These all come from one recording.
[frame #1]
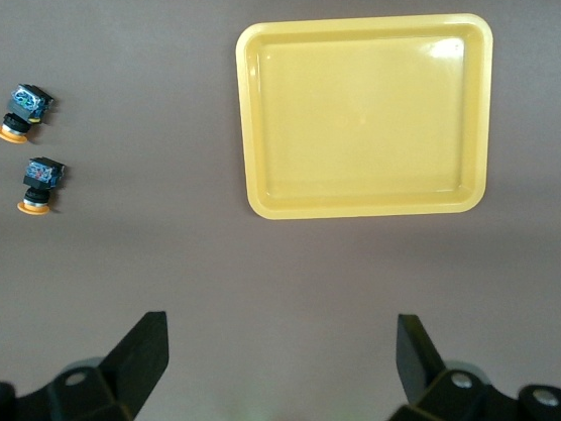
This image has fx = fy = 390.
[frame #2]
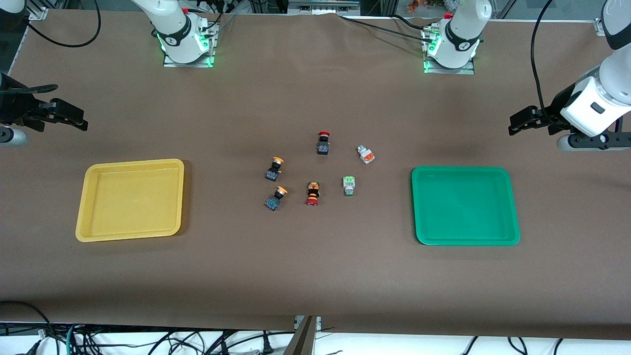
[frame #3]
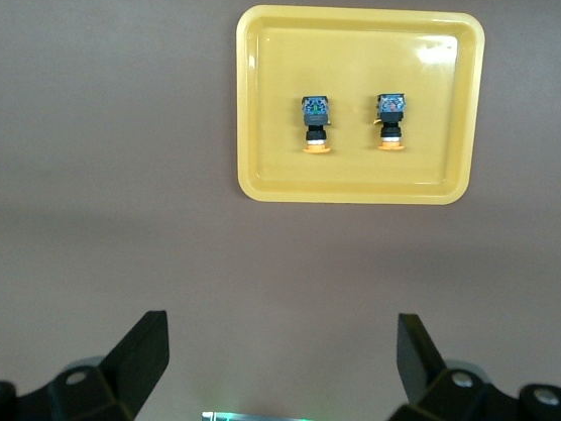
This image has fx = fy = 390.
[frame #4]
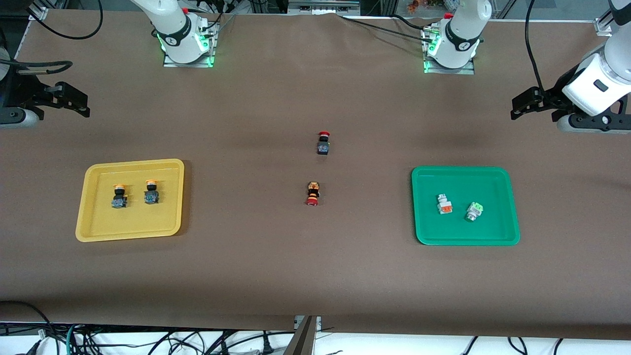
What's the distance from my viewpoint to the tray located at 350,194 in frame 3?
57 cm from the camera.

